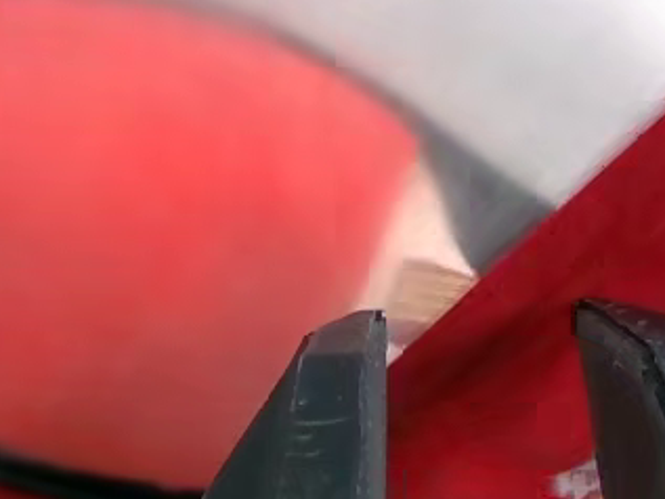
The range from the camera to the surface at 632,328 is 0.08 m.
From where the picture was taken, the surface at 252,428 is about 0.07 m away.
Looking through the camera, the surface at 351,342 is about 0.09 m away.
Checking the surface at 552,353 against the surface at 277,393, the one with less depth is the surface at 277,393.
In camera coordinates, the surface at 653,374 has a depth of 0.08 m.
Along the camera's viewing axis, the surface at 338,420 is 0.07 m out.
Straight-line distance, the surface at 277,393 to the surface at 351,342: 0.01 m.
